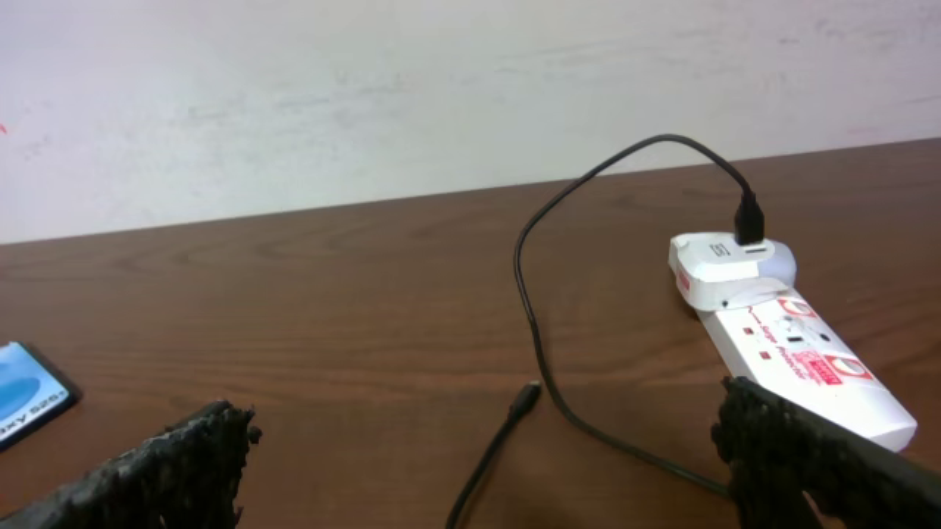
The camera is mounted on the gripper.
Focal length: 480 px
**Does the phone at pixel (40, 394) lie on the left-hand or right-hand side of the gripper?
A: right B: left**
B

**Estimate the left/right move needed to align the gripper with the white adapter at pixel (782, 350).
A: right 187 mm B: left 187 mm**
A

**Would the white adapter at pixel (782, 350) remain out ahead of the end effector after it moves 400 mm forward?
A: Yes B: No**
B

**How far does the arm still need to advance before the fingertips are even with the phone at pixel (40, 394)?
A: 431 mm B: 225 mm**
B

